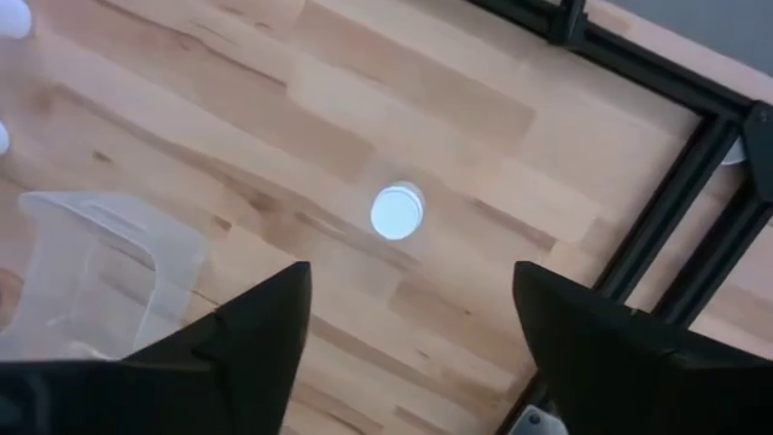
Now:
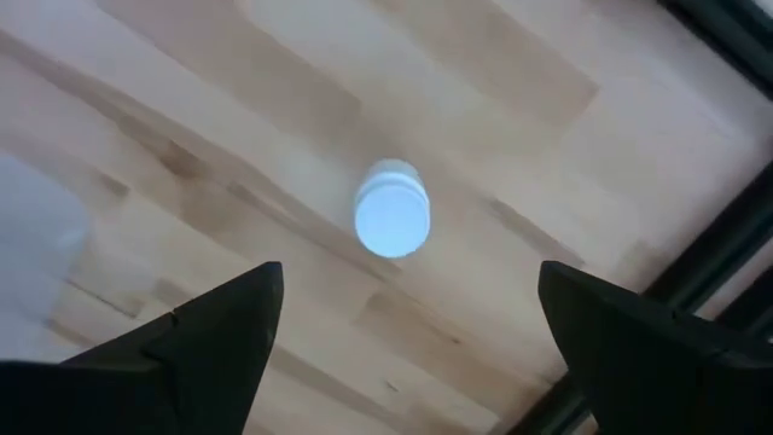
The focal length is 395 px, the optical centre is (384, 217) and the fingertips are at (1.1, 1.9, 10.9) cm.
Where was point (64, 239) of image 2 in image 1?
[191, 262]
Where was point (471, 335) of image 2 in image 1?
[480, 307]
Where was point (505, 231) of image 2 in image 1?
[488, 222]
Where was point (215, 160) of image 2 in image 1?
[284, 197]
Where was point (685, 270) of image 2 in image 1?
[633, 237]
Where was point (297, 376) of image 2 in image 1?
[354, 351]
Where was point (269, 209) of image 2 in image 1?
[321, 226]
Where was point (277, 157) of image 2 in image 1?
[323, 190]
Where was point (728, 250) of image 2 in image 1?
[665, 215]
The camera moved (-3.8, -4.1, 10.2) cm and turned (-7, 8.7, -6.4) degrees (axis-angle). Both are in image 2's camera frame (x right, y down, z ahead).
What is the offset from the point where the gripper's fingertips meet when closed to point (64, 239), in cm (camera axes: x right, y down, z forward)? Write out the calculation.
Match in image 1: (191, 262)
Lens distortion: small
With the camera's turn undone = (191, 262) rotated by (7, -8.7, 6.4) degrees = (109, 188)
Shift in y = 188 − 239 = -51 px
Pixels from centre = 188 − 217 = -29 px
Depth = (focal length × move down − pixels from centre × move ahead) / shift = (395 × (-4.1) − (-29) × 10.2) / (-51) = (-1619.5 − (-295.8)) / (-51) = -1323.7 / (-51) = 26.0 cm
Right of the camera ≈ -21.4 cm
Down from the camera ≈ 1.5 cm
Offset = (right, down, depth) − fingertips = (-21.4, 1.5, 26.0) − (1.1, 1.9, 10.9) = (-22.5, -0.4, 15.1) cm
Would the fingertips close on that exact spot? no
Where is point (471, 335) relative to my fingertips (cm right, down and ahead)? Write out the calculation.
Match in image 1: (480, 307)
Lens distortion: small
With the camera's turn undone = (480, 307) rotated by (7, -8.7, 6.4) degrees = (410, 262)
Shift in y = 262 − 335 = -73 px
Pixels from centre = 262 − 217 = 45 px
Depth = (focal length × move down − pixels from centre × move ahead) / shift = (395 × (-4.1) − 45 × 10.2) / (-73) = (-1619.5 − 459) / (-73) = -2078.5 / (-73) = 28.5 cm
Right of the camera = (x − centre x) × depth / focal length = (471 − 384) × 28.5 / 395 = 6.3 cm
Down from the camera = (y − centre y) × depth / focal length = (335 − 217) × 28.5 / 395 = 8.5 cm
Offset = (right, down, depth) − fingertips = (6.3, 8.5, 28.5) − (1.1, 1.9, 10.9) = (5.2, 6.6, 17.6) cm
Would the fingertips close on that exact spot? no
